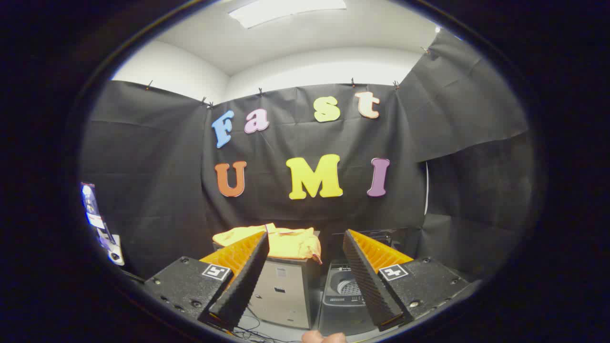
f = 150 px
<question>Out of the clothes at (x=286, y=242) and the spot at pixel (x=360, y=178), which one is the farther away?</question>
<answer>The spot at pixel (x=360, y=178).</answer>
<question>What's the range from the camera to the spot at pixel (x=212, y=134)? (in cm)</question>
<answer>120.7 cm.</answer>
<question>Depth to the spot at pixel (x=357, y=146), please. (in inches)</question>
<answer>37.6 in.</answer>
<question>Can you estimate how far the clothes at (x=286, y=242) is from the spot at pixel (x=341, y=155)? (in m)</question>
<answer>0.689 m.</answer>
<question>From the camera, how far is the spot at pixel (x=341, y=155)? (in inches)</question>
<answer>38.1 in.</answer>
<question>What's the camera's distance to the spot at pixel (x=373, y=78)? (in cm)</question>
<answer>111.7 cm.</answer>
